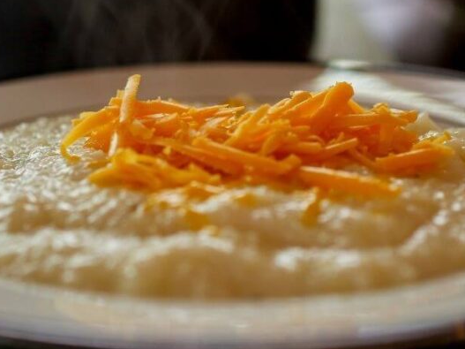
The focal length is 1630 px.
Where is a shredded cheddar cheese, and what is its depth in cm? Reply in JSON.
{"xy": [253, 147], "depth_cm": 42.3}
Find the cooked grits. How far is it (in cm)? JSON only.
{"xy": [223, 235], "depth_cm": 39.1}
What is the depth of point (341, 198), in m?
0.41
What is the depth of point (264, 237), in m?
0.40
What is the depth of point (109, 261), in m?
0.38
